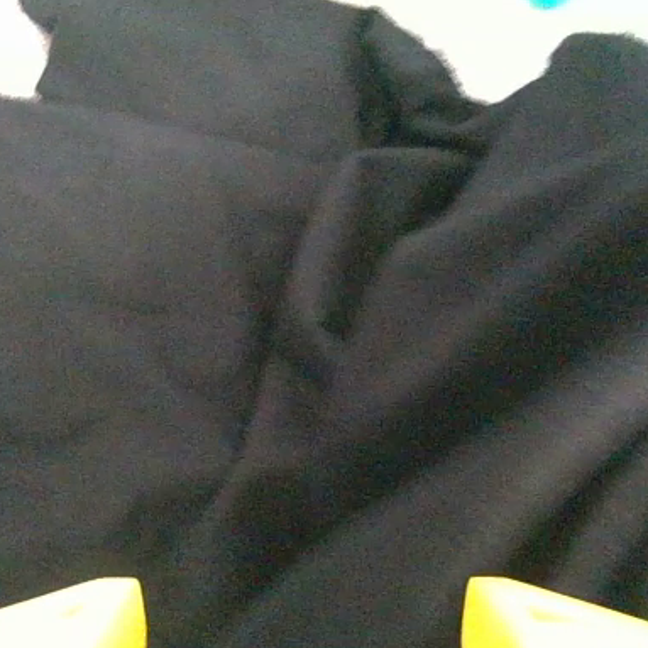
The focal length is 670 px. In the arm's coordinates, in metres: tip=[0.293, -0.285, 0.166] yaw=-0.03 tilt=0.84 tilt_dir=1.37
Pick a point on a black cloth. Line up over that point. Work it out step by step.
Black cloth: at (280, 361)
Where the gripper would land: (228, 624)
Gap right in the image ~ 0.014 m
Gap up in the image ~ 0.087 m
Image right, in the arm's axes = (cos(yaw), sin(yaw)) = (cos(-0.03), sin(-0.03)) = (1.000, -0.030)
Image up, in the arm's axes = (-sin(yaw), cos(yaw)) = (0.030, 1.000)
Move = gap right * image right + gap up * image up = 0.014 * (1.000, -0.030) + 0.087 * (0.030, 1.000) = (0.017, 0.087) m
Goal = tip + move = (0.293, -0.285) + (0.017, 0.087) = (0.310, -0.198) m
Length of the move = sqrt(0.017**2 + 0.087**2) = 0.089 m
Lined up already (within 0.02 m)? 0.089 >= 0.02, so no
